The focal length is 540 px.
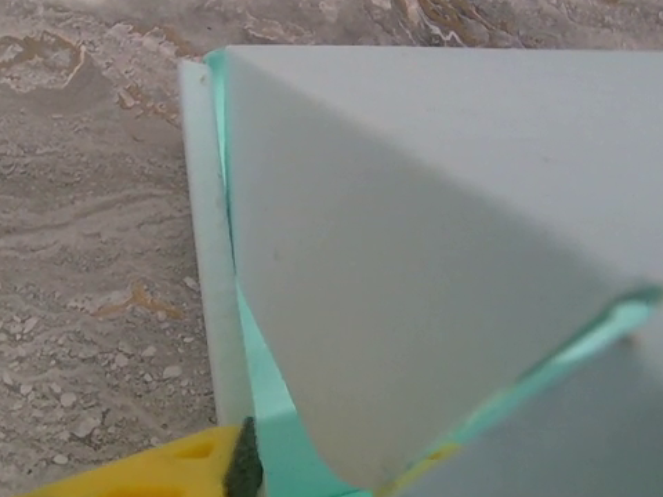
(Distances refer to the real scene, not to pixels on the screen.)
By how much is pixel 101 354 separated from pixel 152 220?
36 millimetres

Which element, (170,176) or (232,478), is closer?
(232,478)

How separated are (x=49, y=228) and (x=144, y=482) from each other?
0.083 m

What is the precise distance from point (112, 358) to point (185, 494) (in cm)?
7.2

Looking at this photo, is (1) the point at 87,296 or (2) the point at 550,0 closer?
(1) the point at 87,296

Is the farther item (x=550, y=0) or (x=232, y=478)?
(x=550, y=0)

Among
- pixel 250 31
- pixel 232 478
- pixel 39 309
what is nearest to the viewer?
pixel 232 478

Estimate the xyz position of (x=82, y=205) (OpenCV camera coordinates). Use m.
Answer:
(-0.063, -0.011, 0.133)

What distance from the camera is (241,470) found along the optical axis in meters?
0.079

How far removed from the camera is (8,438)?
11.8cm

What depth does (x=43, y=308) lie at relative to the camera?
12.6 cm

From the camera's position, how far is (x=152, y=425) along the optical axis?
0.423 ft

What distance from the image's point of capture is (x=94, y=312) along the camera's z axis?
12.9cm

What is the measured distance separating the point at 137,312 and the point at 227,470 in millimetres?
72

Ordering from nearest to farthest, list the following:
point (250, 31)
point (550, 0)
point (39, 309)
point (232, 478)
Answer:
point (232, 478), point (39, 309), point (250, 31), point (550, 0)

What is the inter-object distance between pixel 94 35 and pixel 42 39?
0.013 meters

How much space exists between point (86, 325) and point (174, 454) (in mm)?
65

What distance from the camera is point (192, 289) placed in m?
0.139

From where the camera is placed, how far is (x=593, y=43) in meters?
0.203

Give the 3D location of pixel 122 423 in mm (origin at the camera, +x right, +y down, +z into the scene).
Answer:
(-50, 42, 127)

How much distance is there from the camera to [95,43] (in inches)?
5.58

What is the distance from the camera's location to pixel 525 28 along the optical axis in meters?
0.193

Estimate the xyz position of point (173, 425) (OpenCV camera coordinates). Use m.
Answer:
(-0.039, 0.044, 0.131)
